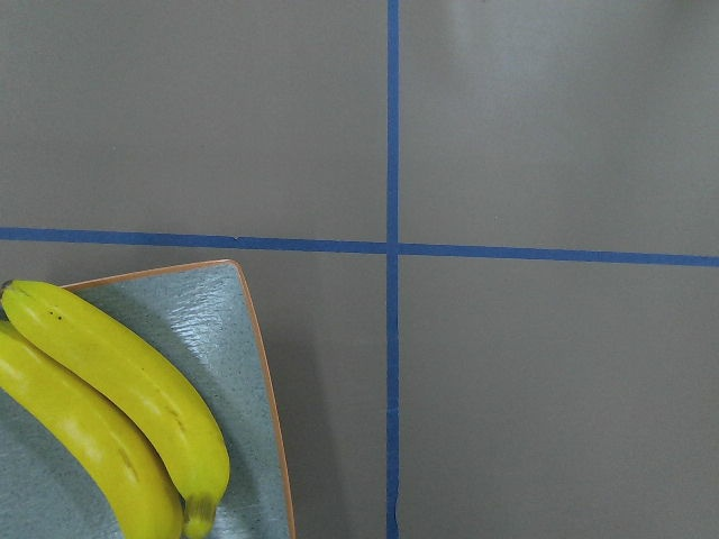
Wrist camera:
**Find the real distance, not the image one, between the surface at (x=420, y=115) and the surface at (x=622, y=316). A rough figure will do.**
~26 centimeters

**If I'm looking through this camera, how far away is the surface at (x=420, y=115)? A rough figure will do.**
48 centimeters, roughly.

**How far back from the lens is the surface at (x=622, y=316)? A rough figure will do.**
48 centimeters from the camera.

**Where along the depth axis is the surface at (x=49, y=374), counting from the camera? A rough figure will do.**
The camera is 34 centimeters from the surface at (x=49, y=374).

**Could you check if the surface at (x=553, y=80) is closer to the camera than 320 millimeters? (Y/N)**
N

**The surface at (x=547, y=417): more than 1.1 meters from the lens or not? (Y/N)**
N

